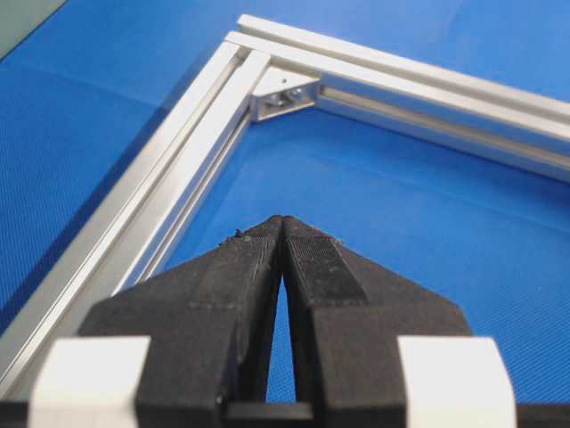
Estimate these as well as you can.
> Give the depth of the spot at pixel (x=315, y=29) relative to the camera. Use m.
Estimated at 0.366m.
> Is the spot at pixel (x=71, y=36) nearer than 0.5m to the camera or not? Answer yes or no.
yes
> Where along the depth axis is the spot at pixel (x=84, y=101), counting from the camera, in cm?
Approximately 30.9cm.
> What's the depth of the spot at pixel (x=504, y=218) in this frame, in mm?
Maybe 281mm.
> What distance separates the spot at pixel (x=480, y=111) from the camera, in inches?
Roughly 11.5in from the viewpoint.
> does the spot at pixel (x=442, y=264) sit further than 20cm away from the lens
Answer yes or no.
yes
